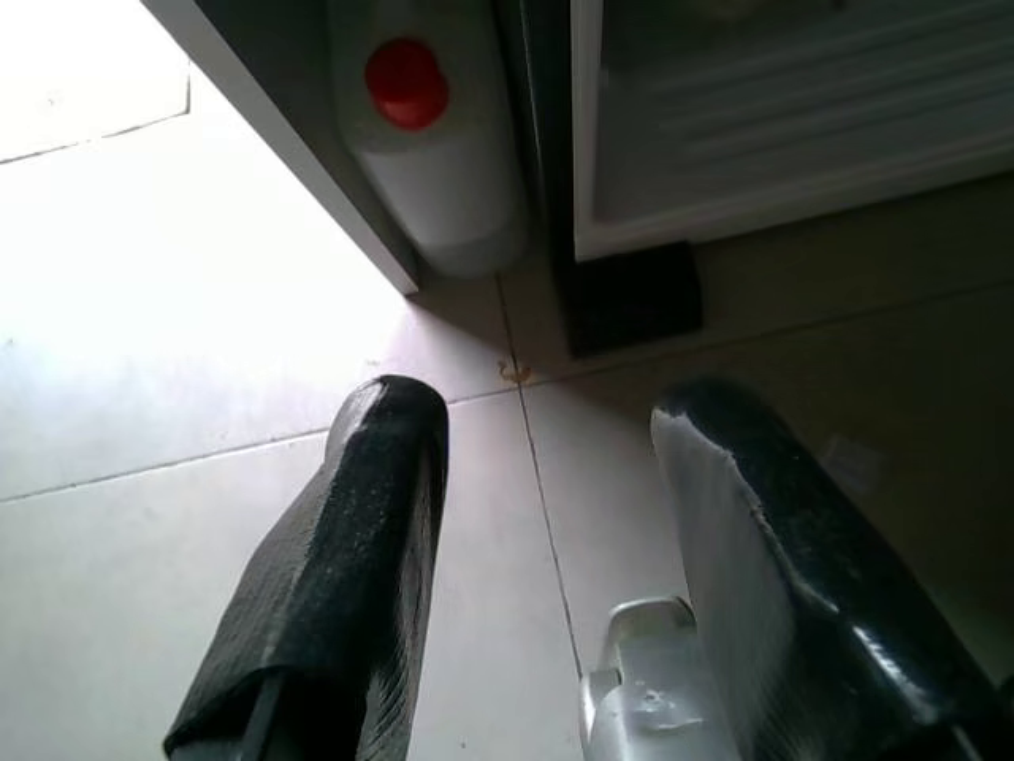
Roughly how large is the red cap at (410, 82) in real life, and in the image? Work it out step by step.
Physical span ≈ 4.0 cm
Opposite edges: (372, 100), (439, 69)
Apparent span = √((439 - 372)² + (100 - 69)²) = 74 px
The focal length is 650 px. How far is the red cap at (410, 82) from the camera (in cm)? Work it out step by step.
Depth = focal length · physical span / apparent span = 650 · 4.0 / 74 = 35.1 cm
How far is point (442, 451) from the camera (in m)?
0.09
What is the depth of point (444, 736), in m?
0.52
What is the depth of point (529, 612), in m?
0.53
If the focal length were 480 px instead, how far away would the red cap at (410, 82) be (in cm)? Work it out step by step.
Depth = focal length · physical span / apparent span = 480 · 4.0 / 74 = 25.9 cm
